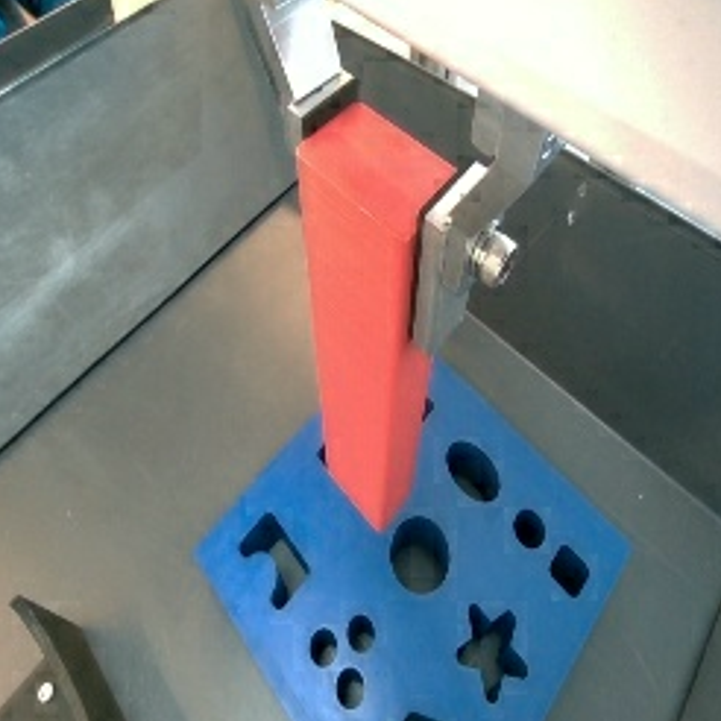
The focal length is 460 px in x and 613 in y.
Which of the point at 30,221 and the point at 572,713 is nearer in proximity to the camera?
the point at 572,713

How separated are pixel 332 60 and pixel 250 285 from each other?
15.94 inches

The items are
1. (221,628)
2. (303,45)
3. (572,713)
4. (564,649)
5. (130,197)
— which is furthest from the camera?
(130,197)

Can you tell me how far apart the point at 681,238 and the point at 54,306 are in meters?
0.557

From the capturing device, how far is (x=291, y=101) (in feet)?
0.413

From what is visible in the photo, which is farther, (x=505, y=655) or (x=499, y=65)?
(x=505, y=655)

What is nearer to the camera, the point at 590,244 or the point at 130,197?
the point at 590,244

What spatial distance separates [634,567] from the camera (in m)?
0.367

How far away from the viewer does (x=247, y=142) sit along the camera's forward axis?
56.0 cm

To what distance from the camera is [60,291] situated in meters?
0.460

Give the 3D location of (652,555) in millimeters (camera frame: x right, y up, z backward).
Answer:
(237, -119, -370)

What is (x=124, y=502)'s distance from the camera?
41.0 cm

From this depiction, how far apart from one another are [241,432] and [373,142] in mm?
343

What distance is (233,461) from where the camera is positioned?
0.423m

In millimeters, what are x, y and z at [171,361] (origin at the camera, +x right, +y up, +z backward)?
(-198, -1, -476)

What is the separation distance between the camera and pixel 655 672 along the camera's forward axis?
1.095 feet

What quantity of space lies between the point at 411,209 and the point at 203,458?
0.362 m

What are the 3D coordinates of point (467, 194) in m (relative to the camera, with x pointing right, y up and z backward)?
(0.026, 0.030, -0.111)

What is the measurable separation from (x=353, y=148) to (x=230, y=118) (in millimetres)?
483

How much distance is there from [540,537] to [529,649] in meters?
0.063

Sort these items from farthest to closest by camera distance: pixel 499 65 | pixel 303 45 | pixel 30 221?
pixel 30 221 → pixel 303 45 → pixel 499 65

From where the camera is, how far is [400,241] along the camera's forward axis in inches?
4.49

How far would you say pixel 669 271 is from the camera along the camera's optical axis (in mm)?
341
